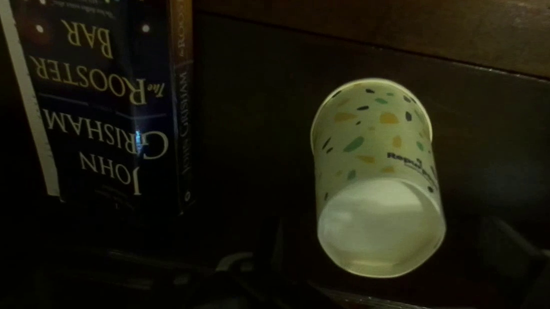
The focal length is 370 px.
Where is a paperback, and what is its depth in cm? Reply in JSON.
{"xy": [107, 99], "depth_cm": 24.1}
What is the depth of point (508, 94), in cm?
25.1
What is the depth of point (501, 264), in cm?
14.3
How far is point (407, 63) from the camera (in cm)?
24.7
